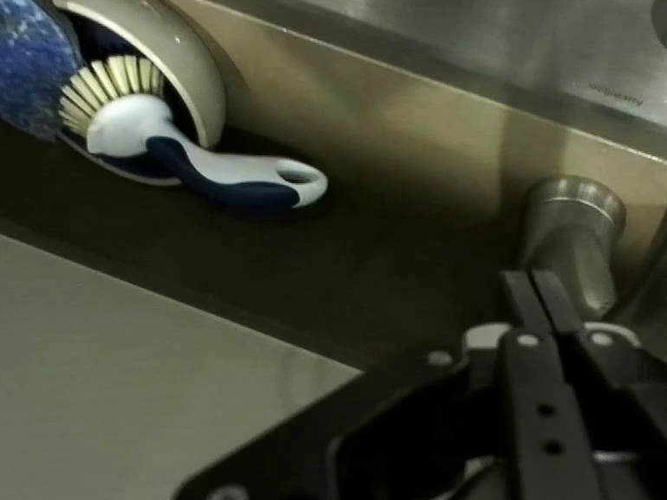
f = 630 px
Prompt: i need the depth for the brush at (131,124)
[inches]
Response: ~15.4 inches.

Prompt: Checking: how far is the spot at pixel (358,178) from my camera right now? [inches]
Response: ~16.9 inches.

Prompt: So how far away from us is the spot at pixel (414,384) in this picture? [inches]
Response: ~4.4 inches.

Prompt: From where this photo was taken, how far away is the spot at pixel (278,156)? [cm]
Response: ~44.3 centimetres.

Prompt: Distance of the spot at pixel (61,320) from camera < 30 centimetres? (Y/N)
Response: N.

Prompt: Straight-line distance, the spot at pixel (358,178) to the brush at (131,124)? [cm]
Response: ~14.2 centimetres.

